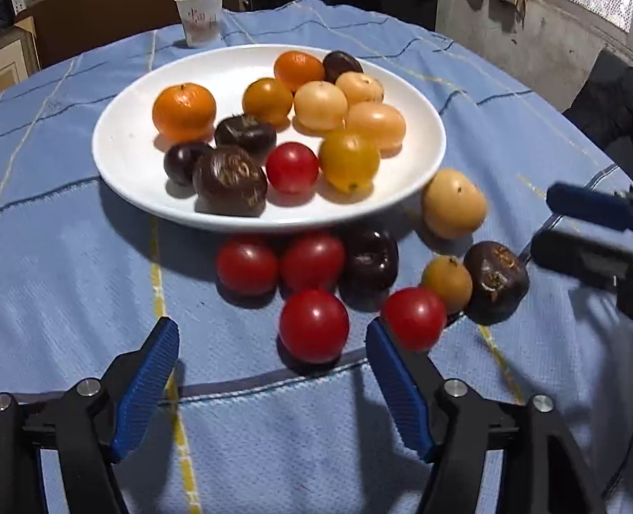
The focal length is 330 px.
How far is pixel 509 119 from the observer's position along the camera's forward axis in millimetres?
309

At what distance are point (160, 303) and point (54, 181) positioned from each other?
16.1 cm

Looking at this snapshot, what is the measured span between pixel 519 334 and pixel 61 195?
1.048 feet

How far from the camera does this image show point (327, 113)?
0.725ft

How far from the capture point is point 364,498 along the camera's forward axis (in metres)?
0.105

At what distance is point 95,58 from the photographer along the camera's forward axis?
37.8cm

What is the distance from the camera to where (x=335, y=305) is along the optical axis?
0.433 feet

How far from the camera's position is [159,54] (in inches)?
14.63

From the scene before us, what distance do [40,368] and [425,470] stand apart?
7.42 inches

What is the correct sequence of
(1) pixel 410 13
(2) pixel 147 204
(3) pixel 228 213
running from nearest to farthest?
(2) pixel 147 204 < (3) pixel 228 213 < (1) pixel 410 13

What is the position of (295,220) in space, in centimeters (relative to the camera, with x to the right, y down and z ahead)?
(-0.9, -1.6, 14.0)

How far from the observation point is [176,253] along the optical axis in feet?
0.553

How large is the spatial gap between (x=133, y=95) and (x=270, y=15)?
0.448 metres

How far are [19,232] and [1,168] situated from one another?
0.129 m

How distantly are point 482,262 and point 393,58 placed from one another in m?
0.367

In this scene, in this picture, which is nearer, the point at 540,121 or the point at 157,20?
the point at 540,121

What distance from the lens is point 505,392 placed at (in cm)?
13.5

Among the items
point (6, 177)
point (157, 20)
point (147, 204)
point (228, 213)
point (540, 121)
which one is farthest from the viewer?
point (157, 20)

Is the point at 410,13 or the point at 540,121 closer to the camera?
the point at 540,121

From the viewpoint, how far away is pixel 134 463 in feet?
0.333

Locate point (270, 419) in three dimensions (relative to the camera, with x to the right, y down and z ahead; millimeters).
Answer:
(-17, 68, 124)

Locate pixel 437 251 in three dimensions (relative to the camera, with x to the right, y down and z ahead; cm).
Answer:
(7.3, -0.2, 18.7)

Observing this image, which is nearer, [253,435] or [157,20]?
[253,435]
